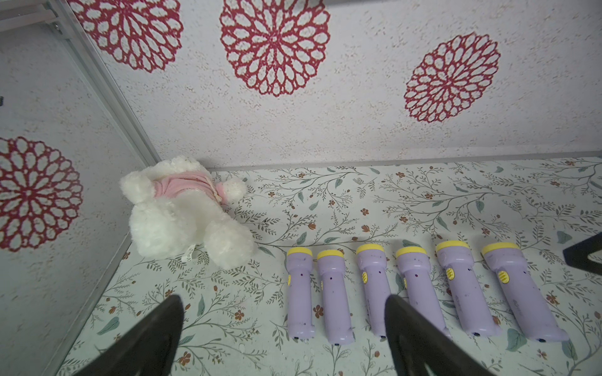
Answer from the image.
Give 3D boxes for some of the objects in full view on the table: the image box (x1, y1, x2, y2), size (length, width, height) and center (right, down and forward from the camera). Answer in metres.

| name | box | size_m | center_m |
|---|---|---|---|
| purple flashlight | [436, 241, 502, 337] | [0.115, 0.042, 0.040] | [0.242, 0.139, 0.334] |
| white plush toy | [120, 156, 255, 269] | [0.243, 0.188, 0.182] | [-0.197, 0.031, 0.368] |

